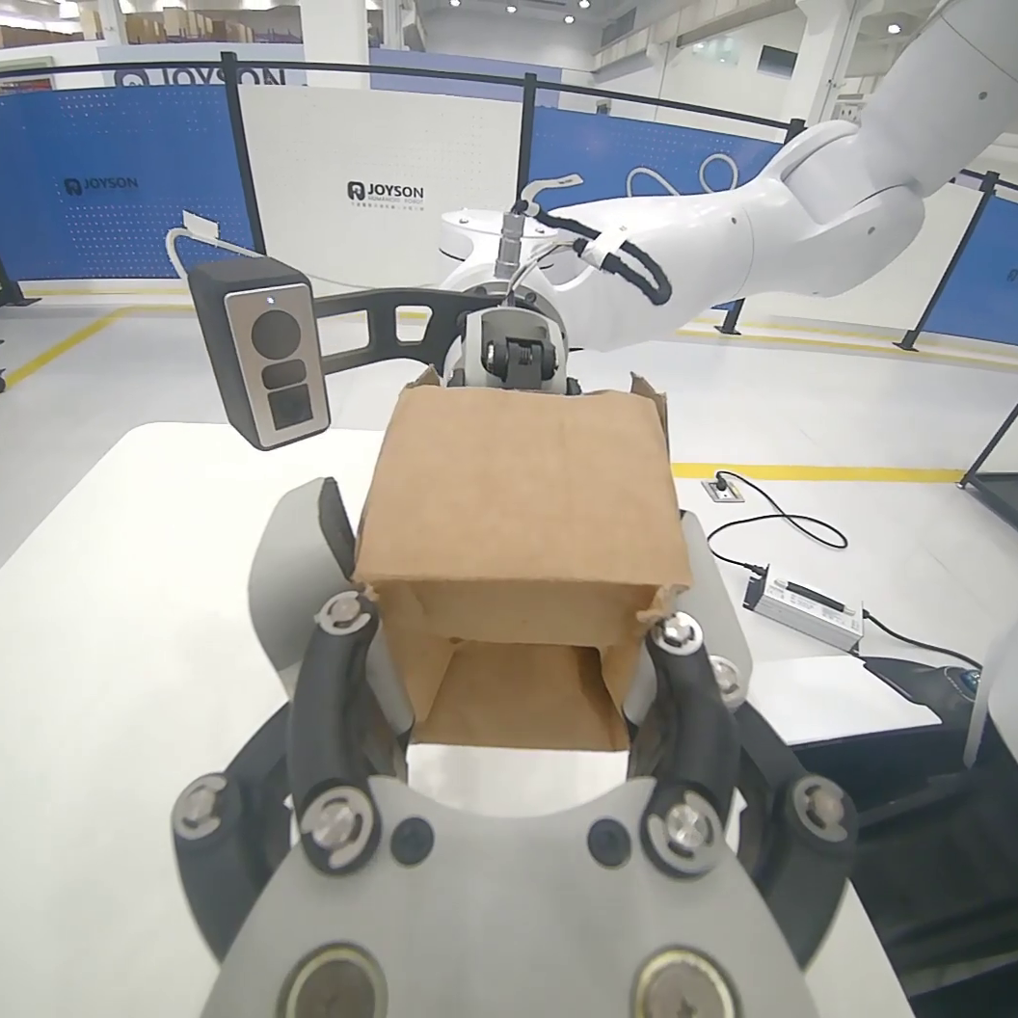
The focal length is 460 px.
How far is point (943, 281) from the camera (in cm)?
290.7
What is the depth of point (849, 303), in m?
3.152
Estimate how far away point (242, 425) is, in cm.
18.4
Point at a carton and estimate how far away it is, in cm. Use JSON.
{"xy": [521, 549], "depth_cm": 9.6}
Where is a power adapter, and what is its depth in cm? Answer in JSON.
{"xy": [778, 599], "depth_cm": 117.0}
